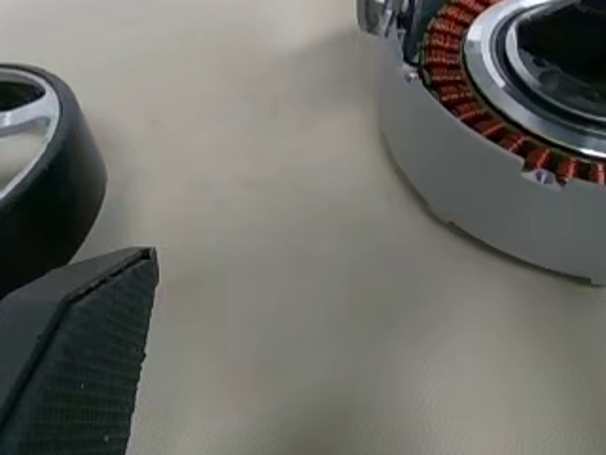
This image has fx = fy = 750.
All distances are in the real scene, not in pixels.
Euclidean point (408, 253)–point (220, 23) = 0.09m
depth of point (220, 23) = 0.21m
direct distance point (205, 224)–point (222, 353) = 0.03m
